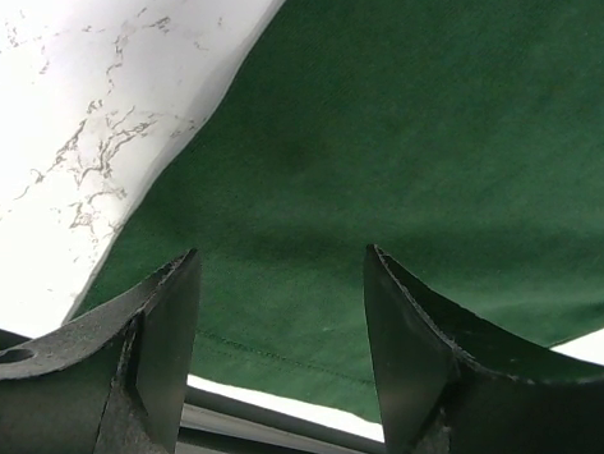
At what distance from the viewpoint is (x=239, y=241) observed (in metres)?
0.168

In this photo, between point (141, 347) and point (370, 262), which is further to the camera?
point (370, 262)

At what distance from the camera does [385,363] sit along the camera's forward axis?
0.120 meters

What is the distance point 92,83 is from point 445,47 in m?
0.096

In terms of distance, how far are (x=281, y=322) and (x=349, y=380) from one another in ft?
0.180

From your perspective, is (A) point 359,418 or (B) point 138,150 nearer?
(B) point 138,150

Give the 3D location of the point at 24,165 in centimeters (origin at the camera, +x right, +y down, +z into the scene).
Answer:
(-7.7, -1.7, 13.5)

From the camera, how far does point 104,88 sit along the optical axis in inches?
4.97

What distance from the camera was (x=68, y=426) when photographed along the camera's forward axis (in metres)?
0.061

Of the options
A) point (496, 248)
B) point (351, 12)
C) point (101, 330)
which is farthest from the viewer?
point (496, 248)

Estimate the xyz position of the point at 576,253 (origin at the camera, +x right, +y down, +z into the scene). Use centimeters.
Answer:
(10.9, 1.0, 20.1)

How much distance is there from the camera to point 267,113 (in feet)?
0.461

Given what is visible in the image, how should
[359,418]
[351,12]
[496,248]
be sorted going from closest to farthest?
[351,12]
[496,248]
[359,418]

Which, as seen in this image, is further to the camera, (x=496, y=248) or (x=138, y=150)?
(x=496, y=248)

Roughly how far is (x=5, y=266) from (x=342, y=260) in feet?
0.367

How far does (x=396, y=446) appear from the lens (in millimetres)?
110

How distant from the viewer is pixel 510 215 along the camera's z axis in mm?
184

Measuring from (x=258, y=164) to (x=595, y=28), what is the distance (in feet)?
0.349

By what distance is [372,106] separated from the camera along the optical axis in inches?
5.76

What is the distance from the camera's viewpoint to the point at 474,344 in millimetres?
82

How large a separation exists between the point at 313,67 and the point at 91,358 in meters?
0.095

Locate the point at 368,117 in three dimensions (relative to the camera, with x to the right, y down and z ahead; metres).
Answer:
(0.020, -0.033, 0.148)

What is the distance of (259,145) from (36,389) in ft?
0.339
